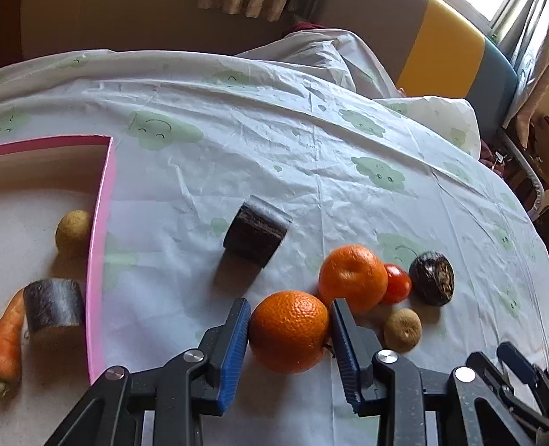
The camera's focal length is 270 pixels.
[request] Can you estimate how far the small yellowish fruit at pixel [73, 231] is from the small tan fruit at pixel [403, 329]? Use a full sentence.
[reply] The small yellowish fruit at pixel [73, 231] lies at a distance from the small tan fruit at pixel [403, 329] of about 190 millimetres.
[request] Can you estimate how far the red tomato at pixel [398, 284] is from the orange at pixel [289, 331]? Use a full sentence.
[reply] The red tomato at pixel [398, 284] lies at a distance from the orange at pixel [289, 331] of about 93 millimetres.
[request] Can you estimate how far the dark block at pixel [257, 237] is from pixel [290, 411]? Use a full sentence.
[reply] The dark block at pixel [257, 237] lies at a distance from pixel [290, 411] of about 93 millimetres.
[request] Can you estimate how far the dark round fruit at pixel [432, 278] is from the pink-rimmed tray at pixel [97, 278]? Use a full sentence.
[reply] The dark round fruit at pixel [432, 278] lies at a distance from the pink-rimmed tray at pixel [97, 278] of about 211 millimetres.
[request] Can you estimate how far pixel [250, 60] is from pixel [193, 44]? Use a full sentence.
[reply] Pixel [250, 60] lies at a distance from pixel [193, 44] of about 824 millimetres.
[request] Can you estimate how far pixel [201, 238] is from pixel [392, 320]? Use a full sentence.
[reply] Pixel [201, 238] lies at a distance from pixel [392, 320] of about 127 millimetres.
